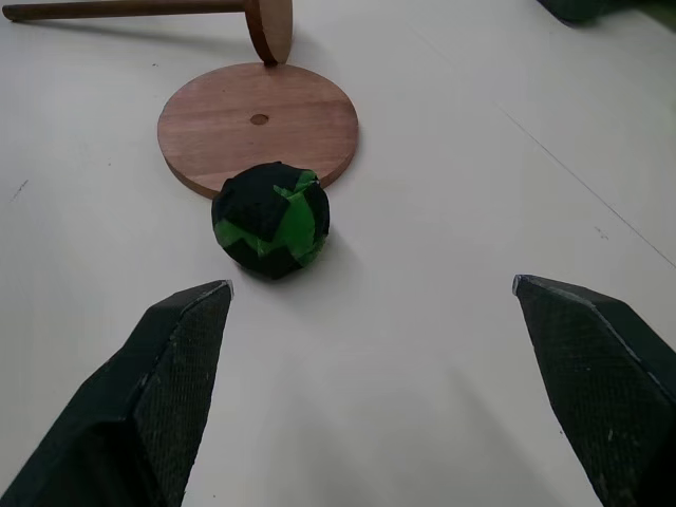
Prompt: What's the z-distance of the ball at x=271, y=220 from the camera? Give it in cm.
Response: Around 19 centimeters.

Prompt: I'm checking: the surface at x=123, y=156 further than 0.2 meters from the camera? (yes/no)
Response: Yes

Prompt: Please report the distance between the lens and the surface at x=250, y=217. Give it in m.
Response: The camera is 0.19 meters from the surface at x=250, y=217.

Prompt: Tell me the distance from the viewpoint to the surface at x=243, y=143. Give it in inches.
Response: 11 inches or so.

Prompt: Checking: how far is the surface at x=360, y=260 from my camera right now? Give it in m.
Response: About 0.25 meters.

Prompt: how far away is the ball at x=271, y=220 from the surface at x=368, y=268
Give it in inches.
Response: I'd say 3 inches.

